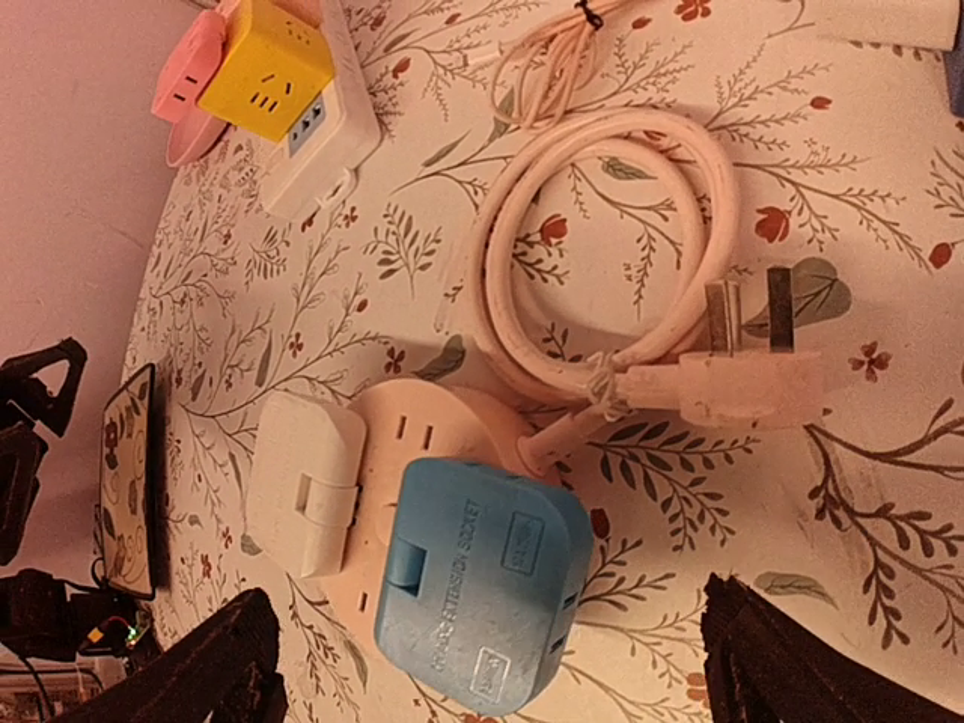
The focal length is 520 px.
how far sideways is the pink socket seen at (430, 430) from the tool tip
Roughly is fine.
It's 2 cm left.
